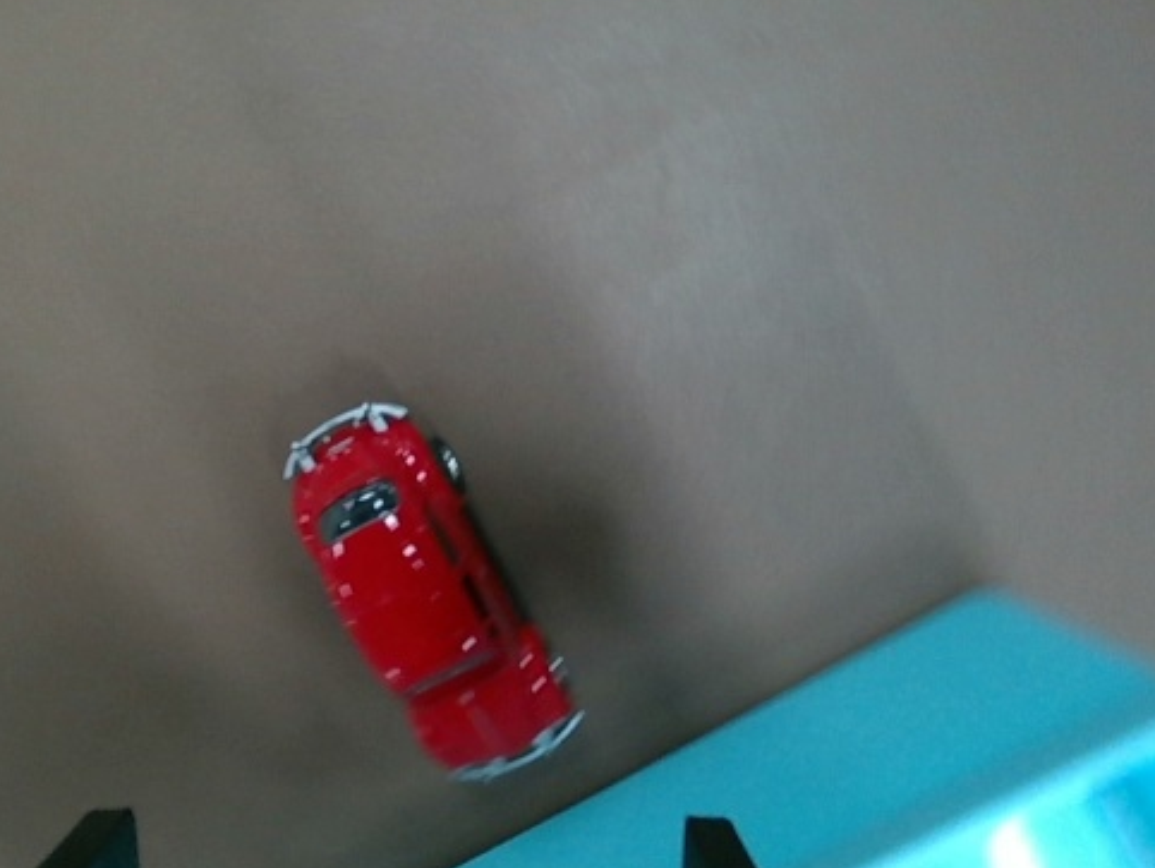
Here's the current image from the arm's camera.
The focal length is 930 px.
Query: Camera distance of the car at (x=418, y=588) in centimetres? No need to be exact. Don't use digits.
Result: Twenty-five centimetres
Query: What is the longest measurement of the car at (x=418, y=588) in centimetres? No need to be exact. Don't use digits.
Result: Twelve centimetres
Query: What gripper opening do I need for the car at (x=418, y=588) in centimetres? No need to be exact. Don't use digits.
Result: Five centimetres
